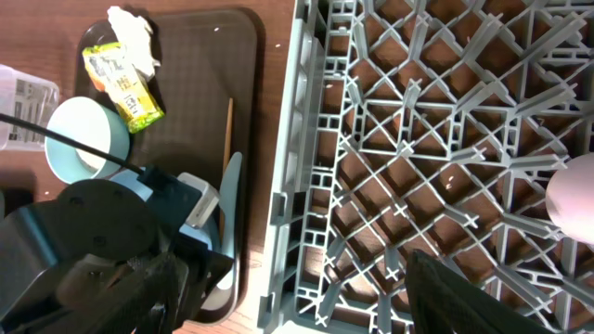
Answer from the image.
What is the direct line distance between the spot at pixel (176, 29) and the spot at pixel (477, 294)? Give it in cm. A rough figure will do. 47
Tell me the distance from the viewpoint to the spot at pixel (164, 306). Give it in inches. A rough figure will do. 3
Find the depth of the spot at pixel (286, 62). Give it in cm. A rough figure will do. 38
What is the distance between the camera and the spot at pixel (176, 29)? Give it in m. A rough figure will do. 0.42
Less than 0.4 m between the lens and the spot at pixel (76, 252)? yes
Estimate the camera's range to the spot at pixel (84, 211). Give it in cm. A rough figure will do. 17
